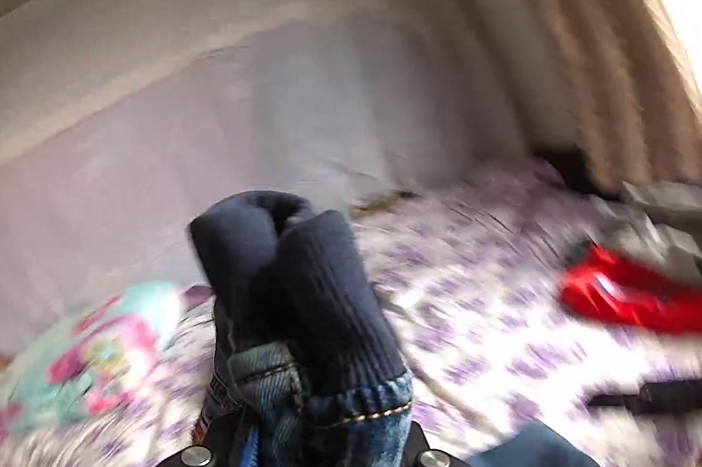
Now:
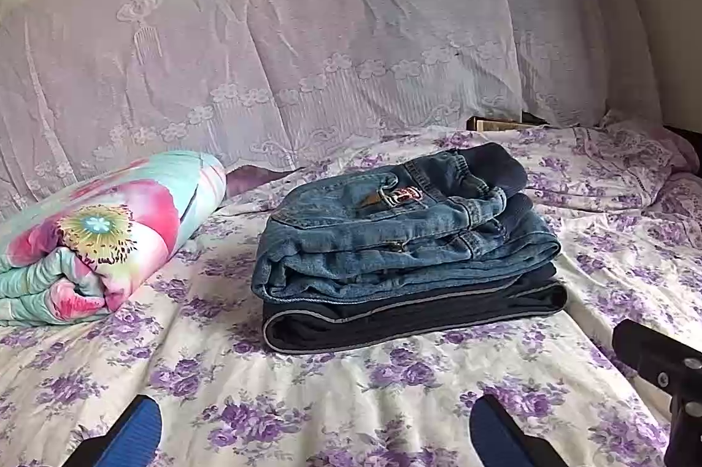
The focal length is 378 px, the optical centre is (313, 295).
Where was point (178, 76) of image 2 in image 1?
[130, 222]
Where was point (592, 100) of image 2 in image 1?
[454, 162]
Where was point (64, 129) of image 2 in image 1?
[49, 271]
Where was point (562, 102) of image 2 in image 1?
[426, 173]
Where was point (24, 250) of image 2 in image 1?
[58, 375]
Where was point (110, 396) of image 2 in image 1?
[140, 446]
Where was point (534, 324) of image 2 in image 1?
hidden
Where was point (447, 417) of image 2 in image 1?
hidden
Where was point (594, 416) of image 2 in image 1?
hidden
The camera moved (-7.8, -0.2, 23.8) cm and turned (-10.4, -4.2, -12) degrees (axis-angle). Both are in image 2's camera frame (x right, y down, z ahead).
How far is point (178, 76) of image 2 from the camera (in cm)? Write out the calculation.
Same point in image 1: (130, 222)
Lens distortion: too large to triangulate
Depth: about 60.8 cm
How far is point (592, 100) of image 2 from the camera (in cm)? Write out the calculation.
Same point in image 1: (454, 162)
Lens distortion: too large to triangulate
Depth: about 55.0 cm
